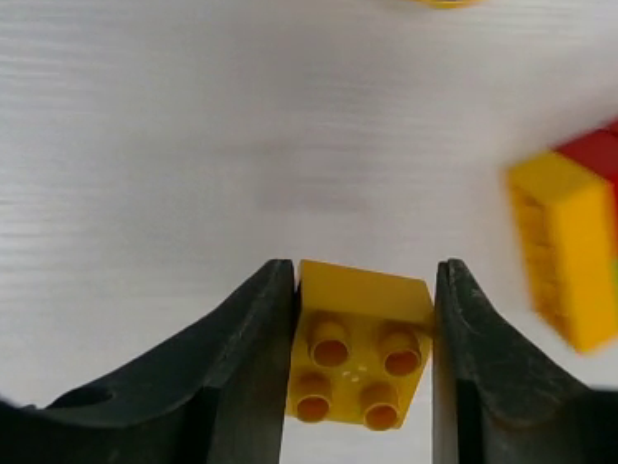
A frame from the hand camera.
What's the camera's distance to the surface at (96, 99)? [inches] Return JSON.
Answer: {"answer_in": 6.5}
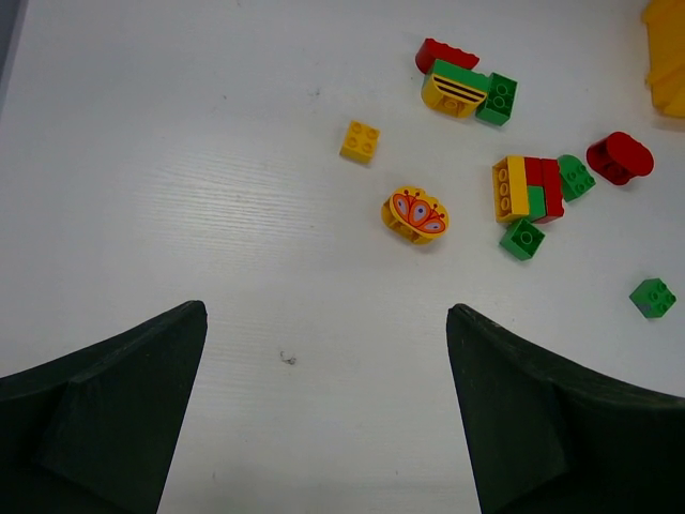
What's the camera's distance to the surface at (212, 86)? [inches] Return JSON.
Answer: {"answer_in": 16.4}
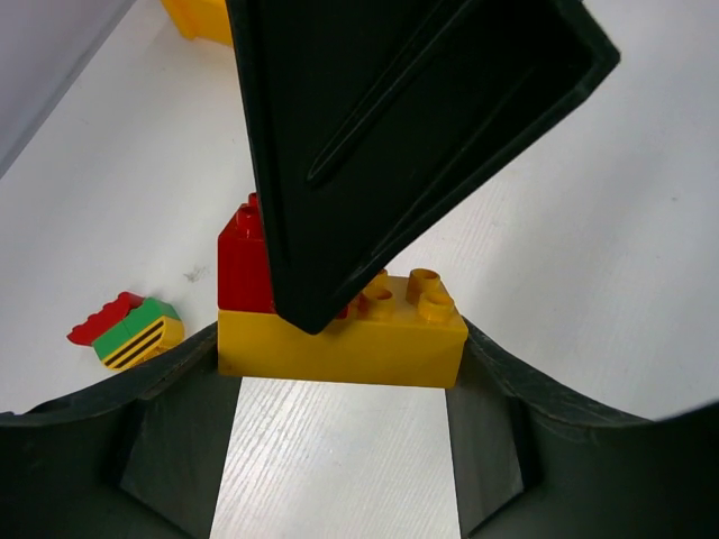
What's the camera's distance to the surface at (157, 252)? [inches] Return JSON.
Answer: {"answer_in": 16.3}
